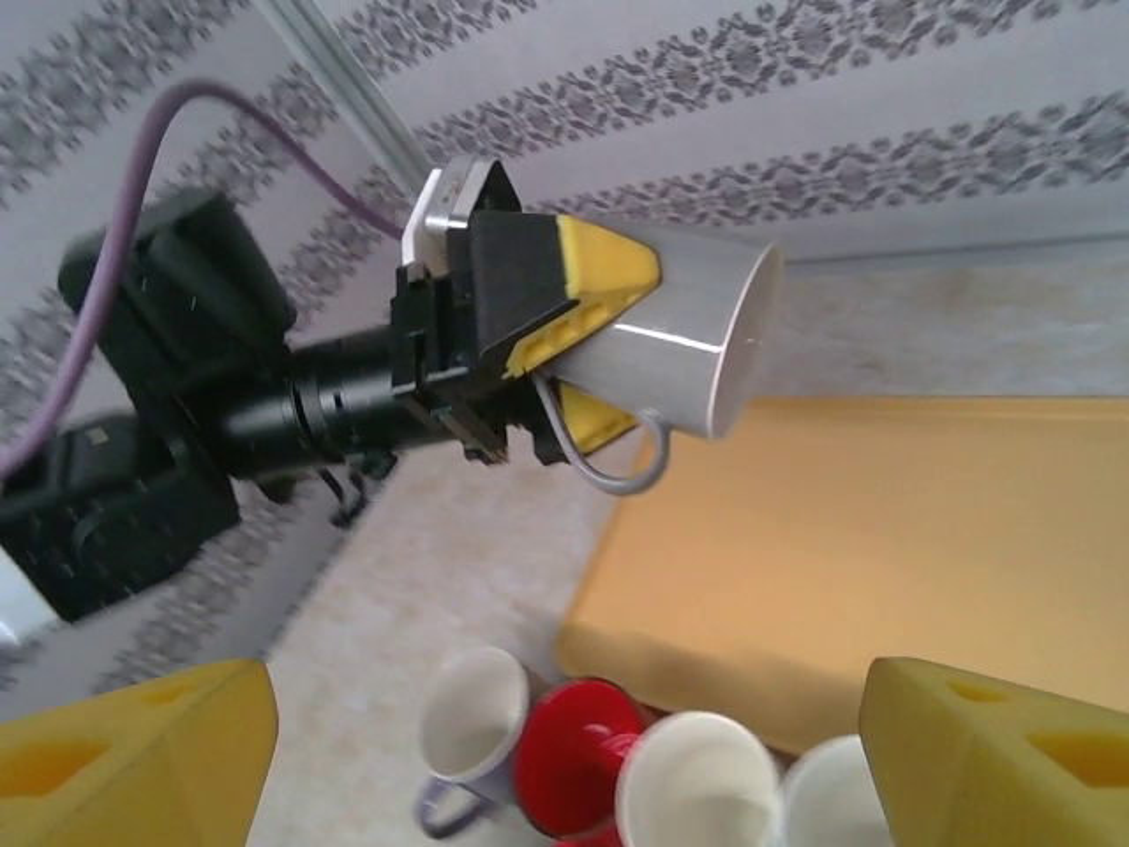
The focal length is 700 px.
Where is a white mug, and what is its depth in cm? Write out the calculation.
Pixel: (699, 777)
Edge pixels: (620, 779), (777, 779)
Apparent span = 777 − 620 = 157 px
True span ≈ 7.9 cm
Depth = focal length × true span ÷ apparent span = 700 × 7.9 ÷ 157 = 35.2 cm
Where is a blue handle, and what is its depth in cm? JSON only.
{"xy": [436, 789], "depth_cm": 44.0}
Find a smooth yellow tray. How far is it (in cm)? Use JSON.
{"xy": [844, 533], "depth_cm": 48.5}
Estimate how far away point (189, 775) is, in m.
0.074
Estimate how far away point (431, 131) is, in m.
0.830
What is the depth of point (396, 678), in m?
0.624
